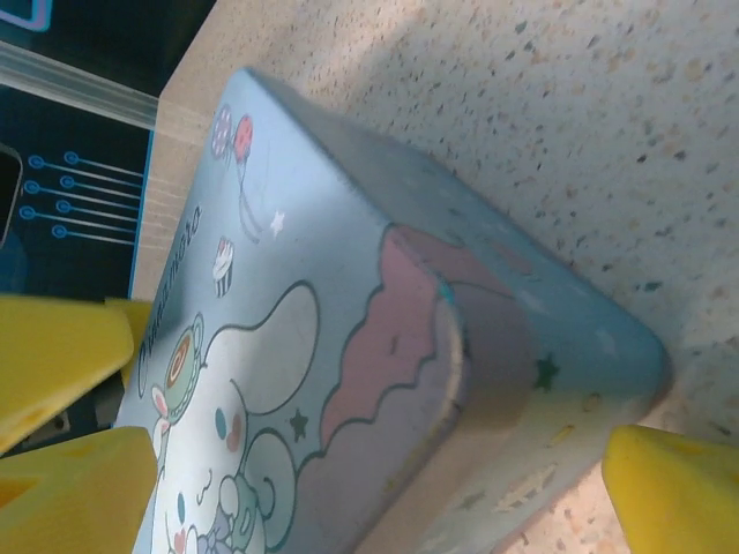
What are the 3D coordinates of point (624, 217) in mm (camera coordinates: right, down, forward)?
(64, -16, 113)

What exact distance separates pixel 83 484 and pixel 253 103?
89mm

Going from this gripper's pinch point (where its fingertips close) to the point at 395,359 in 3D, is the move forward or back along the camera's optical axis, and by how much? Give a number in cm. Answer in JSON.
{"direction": "back", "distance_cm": 3.1}

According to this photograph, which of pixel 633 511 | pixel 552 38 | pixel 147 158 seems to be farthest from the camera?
pixel 147 158

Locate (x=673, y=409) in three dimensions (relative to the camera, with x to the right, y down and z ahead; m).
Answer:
(0.067, 0.028, 0.099)

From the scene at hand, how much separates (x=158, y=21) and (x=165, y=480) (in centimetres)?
58.3

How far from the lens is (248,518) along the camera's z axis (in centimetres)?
8.9

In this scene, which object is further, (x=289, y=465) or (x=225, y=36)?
(x=225, y=36)

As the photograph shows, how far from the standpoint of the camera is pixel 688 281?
0.100m

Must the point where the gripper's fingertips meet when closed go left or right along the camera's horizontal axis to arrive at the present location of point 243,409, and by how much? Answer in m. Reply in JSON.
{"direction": "left", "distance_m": 0.029}

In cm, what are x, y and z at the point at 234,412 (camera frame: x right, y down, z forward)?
(-3.0, 2.9, 10.0)

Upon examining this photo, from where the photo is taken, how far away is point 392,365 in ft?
0.203

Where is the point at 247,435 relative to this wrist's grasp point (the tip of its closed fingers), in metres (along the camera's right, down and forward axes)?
(-0.027, -0.003, 0.000)

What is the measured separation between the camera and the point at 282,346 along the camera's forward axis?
0.087 metres

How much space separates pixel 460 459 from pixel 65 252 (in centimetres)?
73.0

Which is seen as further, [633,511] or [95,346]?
[95,346]

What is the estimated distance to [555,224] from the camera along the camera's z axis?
12.8cm

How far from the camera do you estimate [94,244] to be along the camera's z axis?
2.162 ft

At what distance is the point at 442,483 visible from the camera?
6.4 cm

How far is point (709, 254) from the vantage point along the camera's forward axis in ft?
0.321

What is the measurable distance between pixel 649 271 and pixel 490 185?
2.29 inches

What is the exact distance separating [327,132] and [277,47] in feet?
0.851

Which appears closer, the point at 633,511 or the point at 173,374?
the point at 633,511

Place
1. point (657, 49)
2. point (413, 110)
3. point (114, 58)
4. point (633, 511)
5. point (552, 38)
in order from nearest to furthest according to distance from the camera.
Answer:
point (633, 511), point (657, 49), point (552, 38), point (413, 110), point (114, 58)

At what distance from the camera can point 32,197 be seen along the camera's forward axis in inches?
24.19

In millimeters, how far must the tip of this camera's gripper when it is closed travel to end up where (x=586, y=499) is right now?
58

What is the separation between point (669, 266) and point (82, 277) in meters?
0.729
